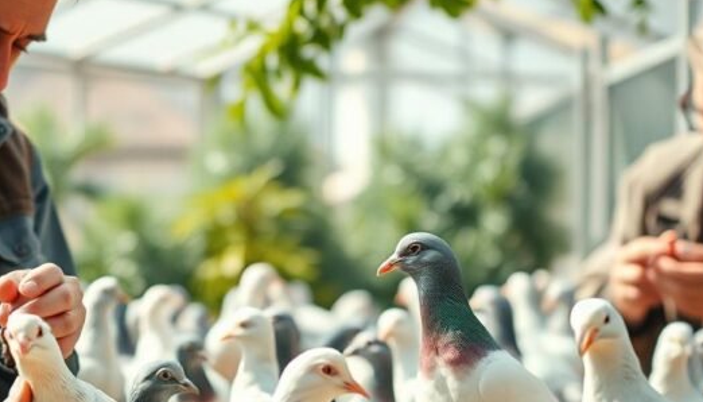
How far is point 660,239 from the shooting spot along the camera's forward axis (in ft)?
14.7

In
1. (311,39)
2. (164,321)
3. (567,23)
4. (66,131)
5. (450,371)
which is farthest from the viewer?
(567,23)

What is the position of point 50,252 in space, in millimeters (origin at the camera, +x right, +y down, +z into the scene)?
(-1014, 174, 3936)

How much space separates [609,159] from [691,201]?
4399 mm

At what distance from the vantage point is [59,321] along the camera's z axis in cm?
290

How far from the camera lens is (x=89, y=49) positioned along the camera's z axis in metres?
11.3

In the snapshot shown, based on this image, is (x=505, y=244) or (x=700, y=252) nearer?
(x=700, y=252)

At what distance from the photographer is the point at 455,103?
19.4 meters

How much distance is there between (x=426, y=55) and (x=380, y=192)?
5832 millimetres

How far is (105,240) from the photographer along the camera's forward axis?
38.9 ft

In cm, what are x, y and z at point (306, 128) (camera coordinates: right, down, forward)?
(-58, -92, 1514)

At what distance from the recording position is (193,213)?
1293 cm

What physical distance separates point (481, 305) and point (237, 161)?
8396mm

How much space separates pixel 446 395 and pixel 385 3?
2.01 m

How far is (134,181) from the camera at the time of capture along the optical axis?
15.1 meters

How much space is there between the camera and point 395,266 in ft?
11.1

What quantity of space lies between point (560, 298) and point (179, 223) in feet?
21.7

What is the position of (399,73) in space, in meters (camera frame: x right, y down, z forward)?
(0.78, -2.08, 19.58)

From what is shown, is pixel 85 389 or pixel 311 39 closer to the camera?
pixel 85 389

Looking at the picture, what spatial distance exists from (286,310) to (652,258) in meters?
1.58

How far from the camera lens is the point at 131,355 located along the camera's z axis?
632 centimetres

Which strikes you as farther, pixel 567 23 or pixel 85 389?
pixel 567 23

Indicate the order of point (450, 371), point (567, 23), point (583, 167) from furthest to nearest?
point (567, 23), point (583, 167), point (450, 371)
